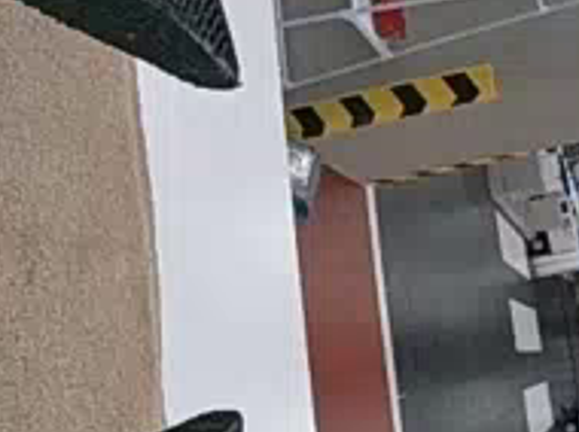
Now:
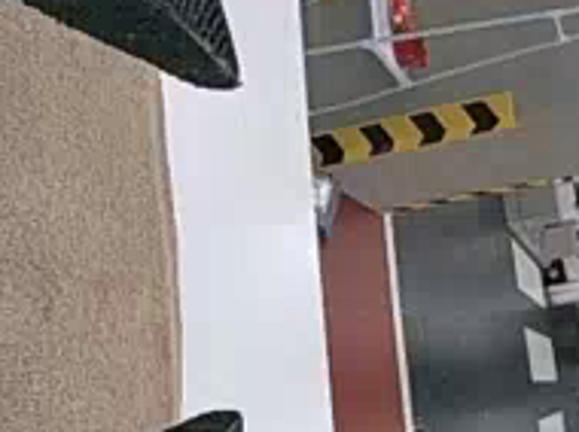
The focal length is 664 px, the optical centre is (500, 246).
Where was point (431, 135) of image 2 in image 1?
[411, 107]
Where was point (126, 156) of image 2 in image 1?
[102, 127]
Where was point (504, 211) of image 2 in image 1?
[488, 183]
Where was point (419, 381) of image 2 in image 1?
[403, 352]
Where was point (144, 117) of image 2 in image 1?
[118, 89]
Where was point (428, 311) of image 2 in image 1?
[412, 283]
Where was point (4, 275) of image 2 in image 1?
out of view
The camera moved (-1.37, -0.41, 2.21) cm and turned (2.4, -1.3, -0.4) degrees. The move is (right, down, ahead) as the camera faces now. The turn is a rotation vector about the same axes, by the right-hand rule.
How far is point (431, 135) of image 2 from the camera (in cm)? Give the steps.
Same point in image 1: (411, 107)
Lens distortion: small
With the camera's turn undone = (411, 107) rotated by (-2.4, 1.3, 0.4) degrees = (428, 136)
Disparity in x = 428 - 431 = -3 px, too small to triangulate
Estimated depth ≈ 232.0 cm
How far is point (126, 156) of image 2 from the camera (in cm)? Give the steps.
Same point in image 1: (102, 127)
Lens distortion: small
With the camera's turn undone = (102, 127) rotated by (-2.4, 1.3, 0.4) degrees = (125, 154)
Disparity in y = 154 - 156 = -2 px, too small to triangulate
Estimated depth ≈ 32.2 cm
